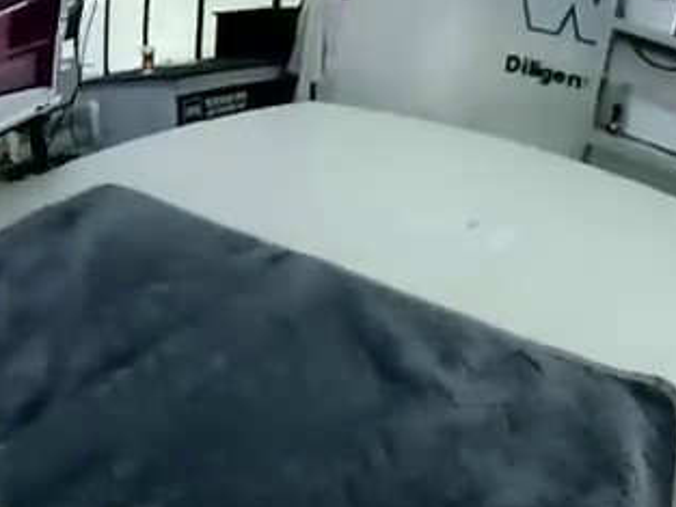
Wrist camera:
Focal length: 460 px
Ranking the lettered wall located at (592, 20) and the towel located at (331, 462) by depth, the farther comes out as the lettered wall.
The distance from the camera to the spot at pixel (318, 283) is 0.365 m.
The photo places the spot at pixel (495, 208) at a depth of 0.581 m.
The depth of the spot at pixel (599, 365) is 0.288 m.
